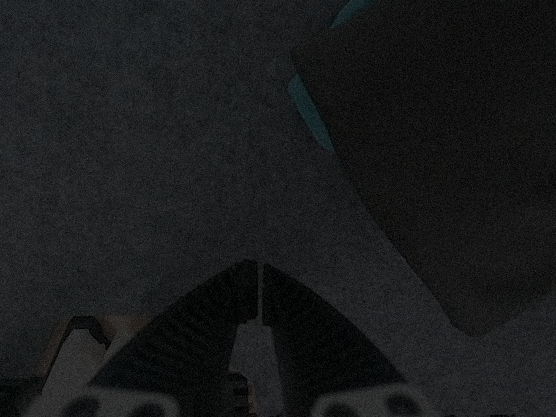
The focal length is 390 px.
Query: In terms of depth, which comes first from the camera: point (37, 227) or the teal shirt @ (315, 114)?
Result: It's the teal shirt @ (315, 114).
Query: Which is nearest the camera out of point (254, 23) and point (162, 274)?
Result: Point (254, 23), by the look of it.
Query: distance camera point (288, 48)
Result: That's 19.7 centimeters.
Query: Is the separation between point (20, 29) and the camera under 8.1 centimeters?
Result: no
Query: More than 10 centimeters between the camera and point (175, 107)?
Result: yes
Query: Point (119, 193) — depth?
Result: Depth: 22.3 centimeters.
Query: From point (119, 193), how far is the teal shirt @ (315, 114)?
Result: Approximately 12.2 centimeters.
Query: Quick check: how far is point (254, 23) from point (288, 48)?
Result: Around 2.0 centimeters.
